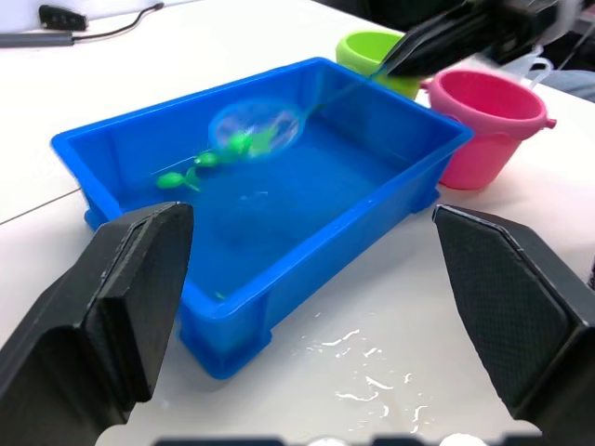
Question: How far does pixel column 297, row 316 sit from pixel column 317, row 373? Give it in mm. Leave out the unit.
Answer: 38

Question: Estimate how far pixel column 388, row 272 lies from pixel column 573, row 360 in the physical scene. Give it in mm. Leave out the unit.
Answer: 206

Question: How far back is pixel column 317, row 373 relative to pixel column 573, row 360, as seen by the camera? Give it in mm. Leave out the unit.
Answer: 146

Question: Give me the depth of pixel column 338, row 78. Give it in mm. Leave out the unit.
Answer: 335

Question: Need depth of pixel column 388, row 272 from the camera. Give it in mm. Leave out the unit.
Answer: 262

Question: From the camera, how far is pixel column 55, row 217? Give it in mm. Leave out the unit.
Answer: 264

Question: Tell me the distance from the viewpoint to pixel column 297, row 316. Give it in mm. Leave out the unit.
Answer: 230

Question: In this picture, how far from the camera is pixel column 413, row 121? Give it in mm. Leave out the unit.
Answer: 298

